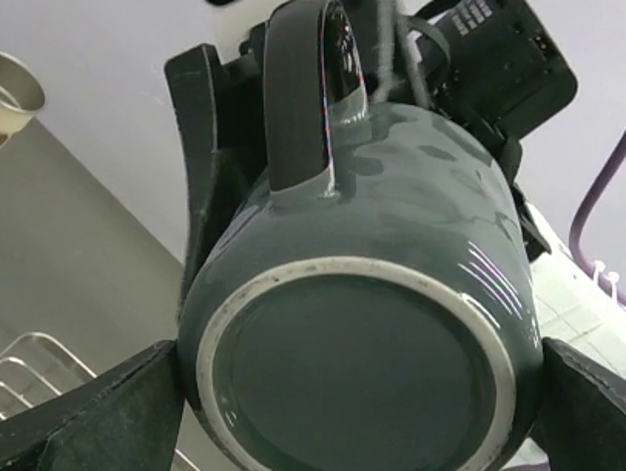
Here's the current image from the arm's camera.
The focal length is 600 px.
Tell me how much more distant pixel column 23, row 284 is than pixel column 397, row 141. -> 0.470 meters behind.
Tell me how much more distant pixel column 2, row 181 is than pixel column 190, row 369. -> 0.543 meters behind.
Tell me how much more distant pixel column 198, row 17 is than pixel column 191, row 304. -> 0.605 meters behind.
